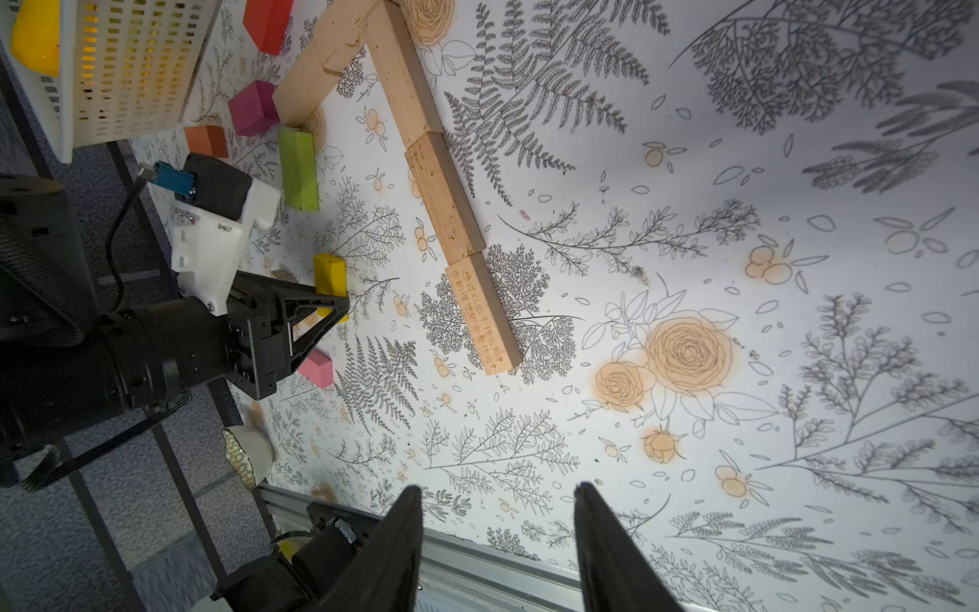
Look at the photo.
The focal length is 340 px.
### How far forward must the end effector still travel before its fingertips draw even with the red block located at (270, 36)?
27.6 cm.

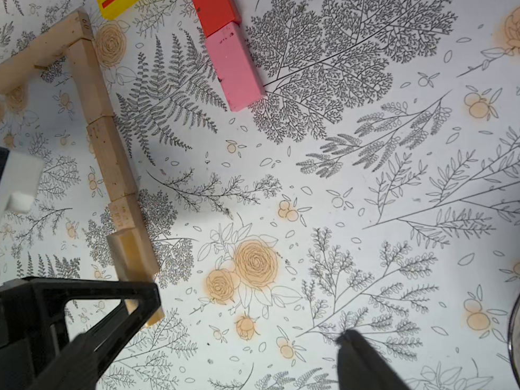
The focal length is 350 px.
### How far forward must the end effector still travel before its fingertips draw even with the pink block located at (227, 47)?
22.6 cm.

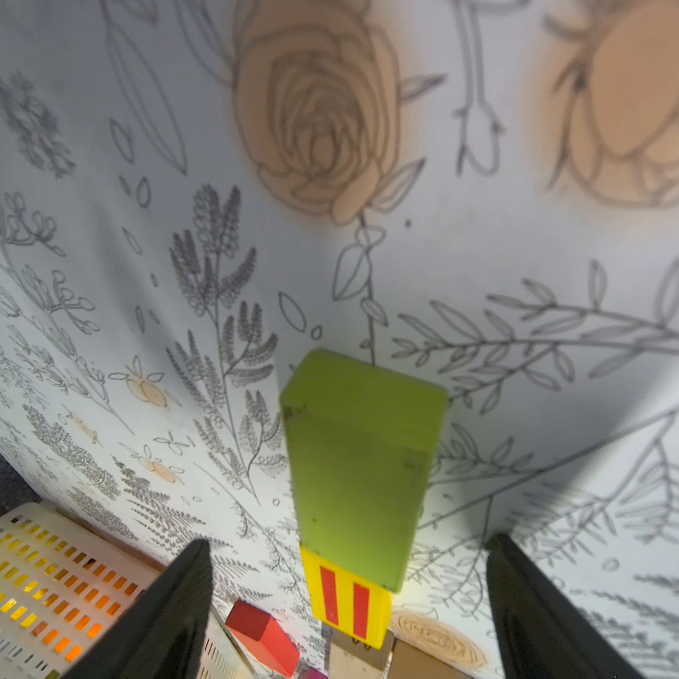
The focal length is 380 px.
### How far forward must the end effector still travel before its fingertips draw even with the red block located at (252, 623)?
8.0 cm.

